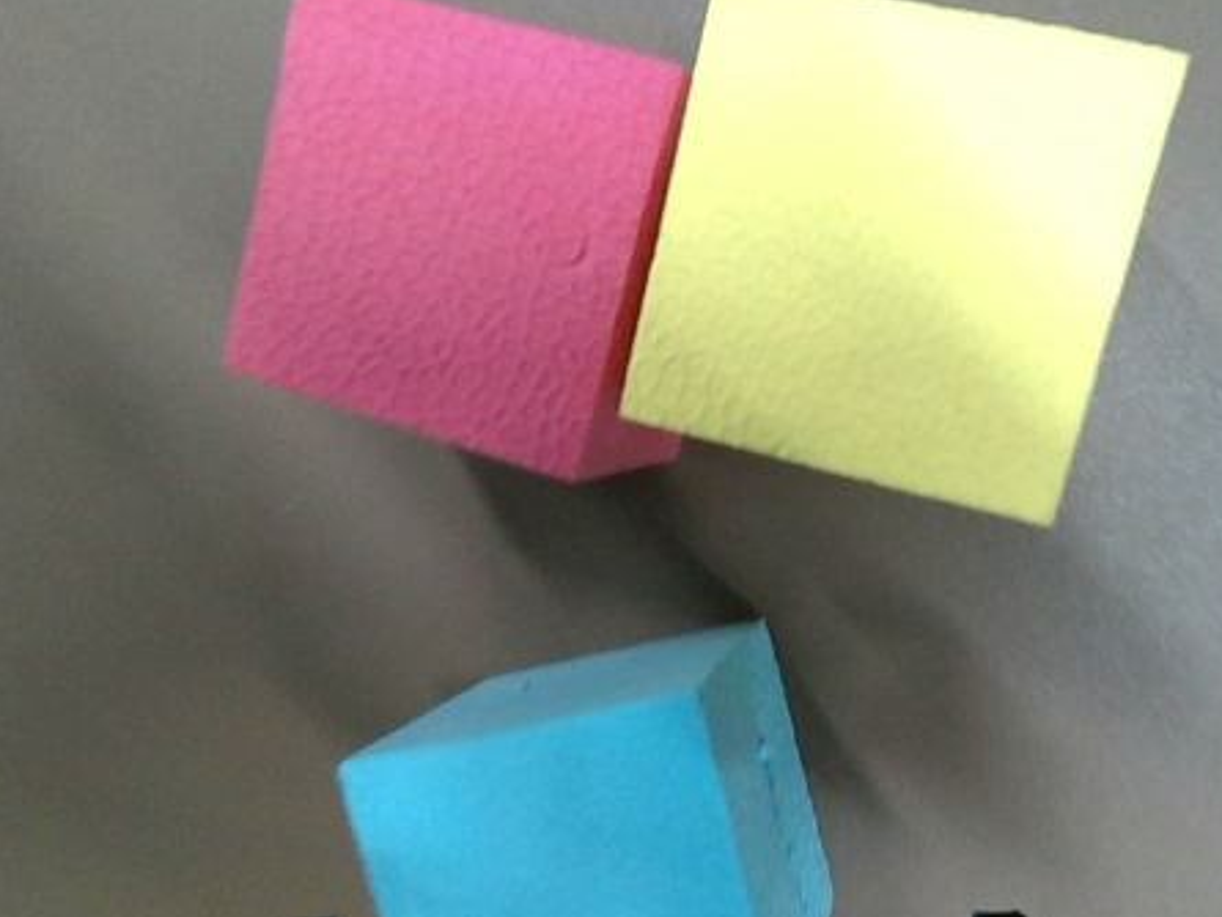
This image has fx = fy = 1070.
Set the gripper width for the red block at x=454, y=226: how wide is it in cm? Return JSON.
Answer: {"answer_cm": 5.9}
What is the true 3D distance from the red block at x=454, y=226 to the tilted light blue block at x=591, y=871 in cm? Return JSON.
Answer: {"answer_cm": 9.5}
